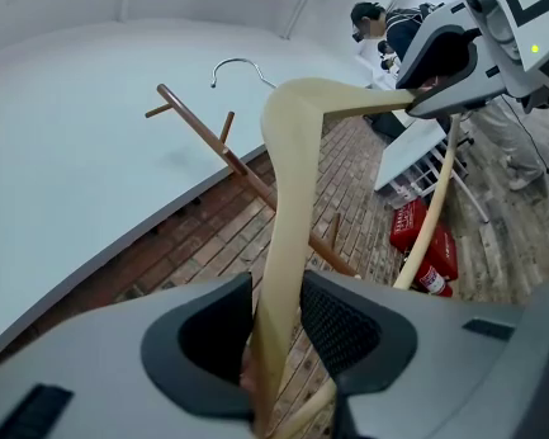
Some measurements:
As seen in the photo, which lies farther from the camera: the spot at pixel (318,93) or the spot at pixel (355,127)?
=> the spot at pixel (355,127)
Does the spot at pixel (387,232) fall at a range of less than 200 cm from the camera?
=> yes
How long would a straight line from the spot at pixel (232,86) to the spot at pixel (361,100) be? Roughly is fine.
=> about 105 cm
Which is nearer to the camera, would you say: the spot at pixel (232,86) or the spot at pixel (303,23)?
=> the spot at pixel (232,86)
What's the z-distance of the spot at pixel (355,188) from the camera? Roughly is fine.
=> about 115 cm
